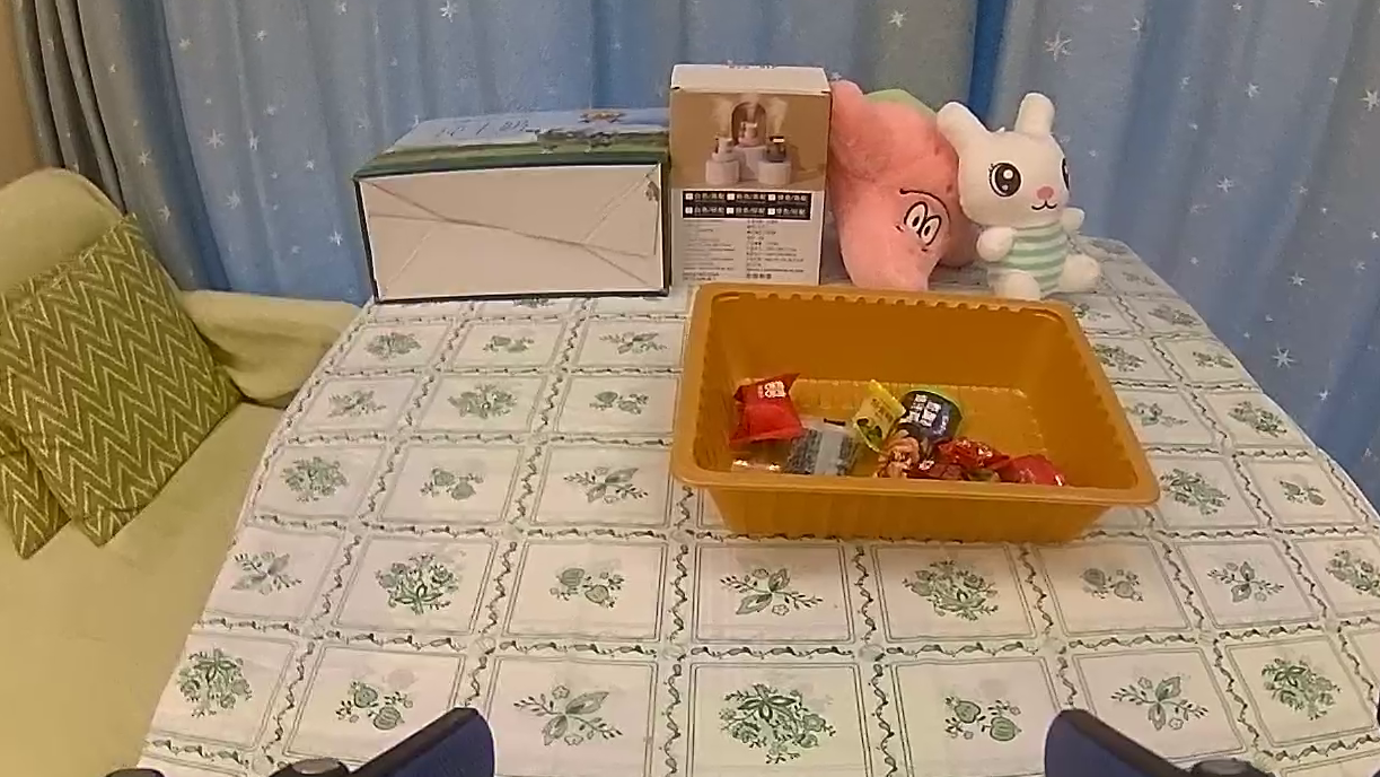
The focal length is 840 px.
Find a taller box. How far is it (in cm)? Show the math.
Location: (750, 131)
Opposite edges: (671, 175), (824, 175)
Size in the image = 824 - 671 = 153 px
Physical size ≈ 12.6 cm
Distance = focal length · physical size / size in the image = 840 · 12.6 / 153 = 69.2 cm
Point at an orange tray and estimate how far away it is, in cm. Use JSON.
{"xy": [1020, 370], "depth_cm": 59.0}
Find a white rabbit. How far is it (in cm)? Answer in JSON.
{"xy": [1014, 172], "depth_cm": 64.5}
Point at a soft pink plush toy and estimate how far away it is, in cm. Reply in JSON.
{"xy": [895, 198], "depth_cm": 68.5}
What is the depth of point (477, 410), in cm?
55.9
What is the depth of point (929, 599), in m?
0.45
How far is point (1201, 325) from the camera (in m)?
0.72
